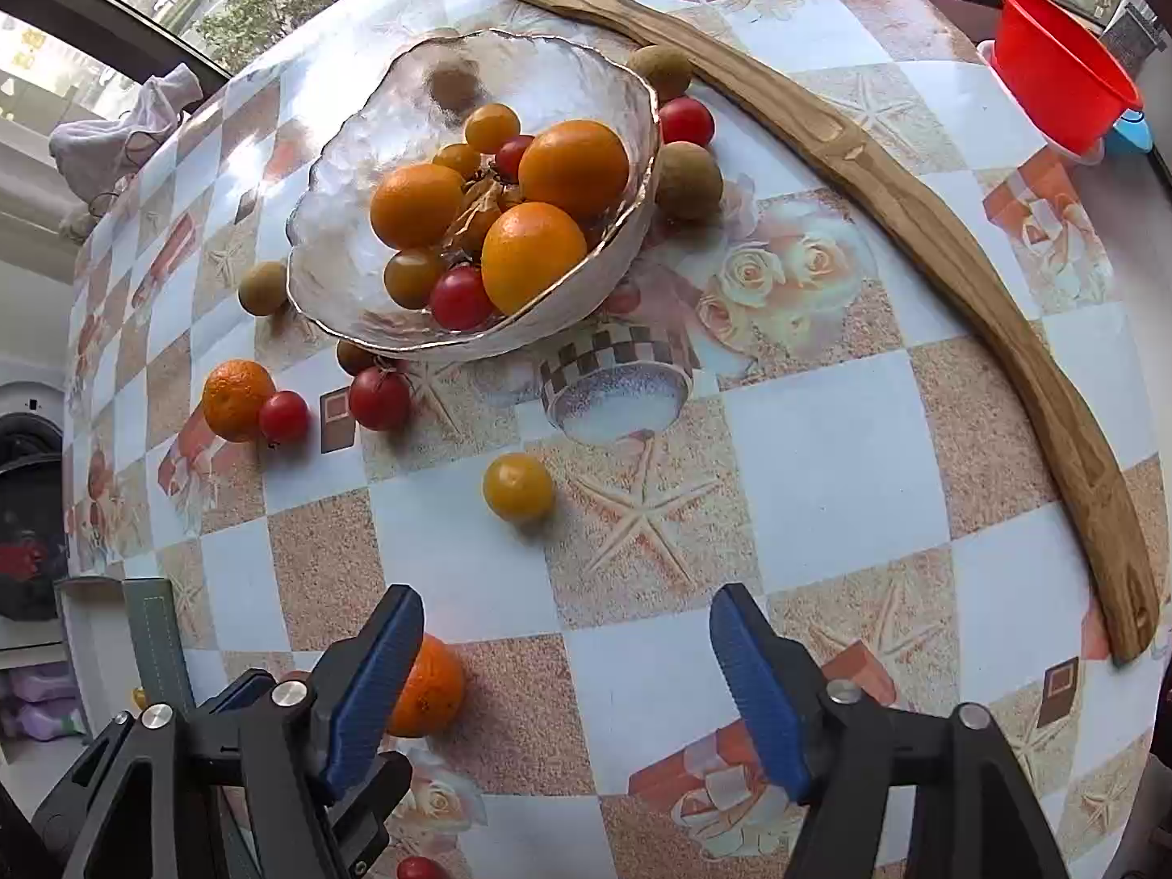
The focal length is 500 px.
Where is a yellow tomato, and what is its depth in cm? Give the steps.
Pixel: (519, 488)
Edge pixels: (501, 454), (536, 524)
Span in the image = sqrt((536 - 501)**2 + (524 - 454)**2) = 78 px
True span ~ 2.4 cm
Distance = focal length * true span / span in the image = 500 * 2.4 / 78 = 15.4 cm
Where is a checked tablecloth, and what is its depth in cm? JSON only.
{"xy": [804, 480], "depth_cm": 13.7}
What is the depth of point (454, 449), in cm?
17.1
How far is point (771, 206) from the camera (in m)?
0.144
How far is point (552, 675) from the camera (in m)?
0.156
